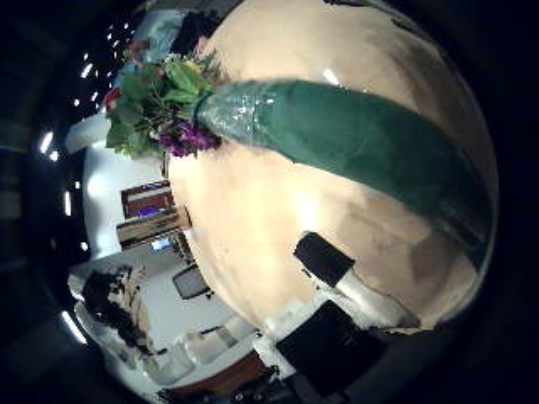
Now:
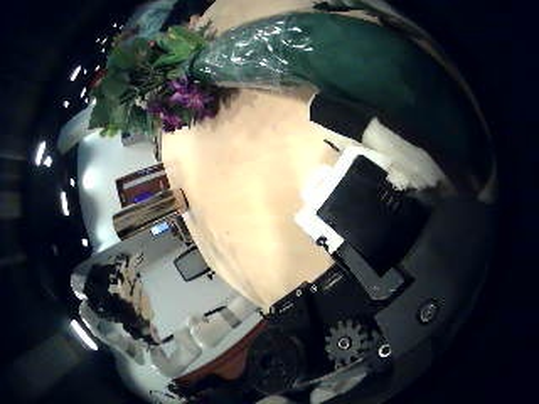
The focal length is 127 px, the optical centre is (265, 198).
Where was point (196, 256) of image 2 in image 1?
[195, 275]
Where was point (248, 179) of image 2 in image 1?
[248, 207]
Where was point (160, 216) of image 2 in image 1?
[163, 231]
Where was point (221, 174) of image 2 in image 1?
[224, 200]
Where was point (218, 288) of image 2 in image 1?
[215, 308]
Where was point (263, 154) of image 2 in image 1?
[262, 186]
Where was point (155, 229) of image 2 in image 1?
[157, 244]
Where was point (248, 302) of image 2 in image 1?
[245, 323]
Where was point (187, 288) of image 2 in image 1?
[185, 306]
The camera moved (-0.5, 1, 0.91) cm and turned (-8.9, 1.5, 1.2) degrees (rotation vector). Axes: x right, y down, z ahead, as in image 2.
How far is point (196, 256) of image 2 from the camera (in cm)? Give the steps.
Same point in image 1: (195, 275)
Lens distortion: too large to triangulate
Depth ≈ 176.1 cm
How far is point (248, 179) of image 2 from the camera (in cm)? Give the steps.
Same point in image 1: (248, 207)
Lens distortion: small
With the camera's turn undone = (248, 207) rotated by (8.9, -1.5, -1.2) degrees = (245, 188)
Shift in y = 188 - 179 = 9 px, too small to triangulate
Depth ≈ 14.7 cm
